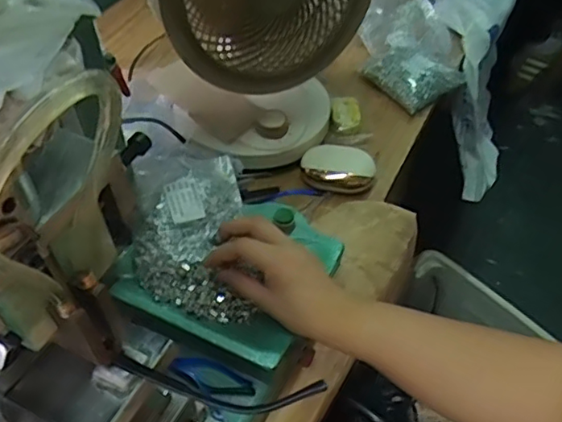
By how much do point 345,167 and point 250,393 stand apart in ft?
1.042

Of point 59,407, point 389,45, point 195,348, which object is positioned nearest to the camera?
point 59,407

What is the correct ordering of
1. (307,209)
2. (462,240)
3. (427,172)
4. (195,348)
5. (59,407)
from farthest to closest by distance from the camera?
(462,240)
(427,172)
(307,209)
(195,348)
(59,407)

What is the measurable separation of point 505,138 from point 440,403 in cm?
180.1

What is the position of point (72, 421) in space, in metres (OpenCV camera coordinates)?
(-0.113, 0.114, 0.313)

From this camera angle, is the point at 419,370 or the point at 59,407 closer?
the point at 59,407

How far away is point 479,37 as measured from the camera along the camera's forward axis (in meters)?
0.941

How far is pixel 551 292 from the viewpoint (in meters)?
1.520

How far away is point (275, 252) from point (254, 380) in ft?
0.368

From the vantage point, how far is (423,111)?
79.5 cm

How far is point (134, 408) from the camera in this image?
38.1cm

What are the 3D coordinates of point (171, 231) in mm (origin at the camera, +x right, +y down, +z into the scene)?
(-101, 19, 533)

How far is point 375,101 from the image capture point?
2.637ft

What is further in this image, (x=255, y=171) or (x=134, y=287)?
(x=255, y=171)

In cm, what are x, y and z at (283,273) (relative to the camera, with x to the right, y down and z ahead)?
(0.2, 5.0, 45.7)

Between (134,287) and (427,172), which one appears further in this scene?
(427,172)

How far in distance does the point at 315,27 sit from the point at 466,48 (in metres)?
0.393

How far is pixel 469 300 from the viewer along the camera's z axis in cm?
117.4

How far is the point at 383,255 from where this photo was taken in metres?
0.636

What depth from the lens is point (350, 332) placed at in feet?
1.489

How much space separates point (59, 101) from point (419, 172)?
37.69 inches

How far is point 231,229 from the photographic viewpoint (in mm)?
485

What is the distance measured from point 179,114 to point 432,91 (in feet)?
1.131
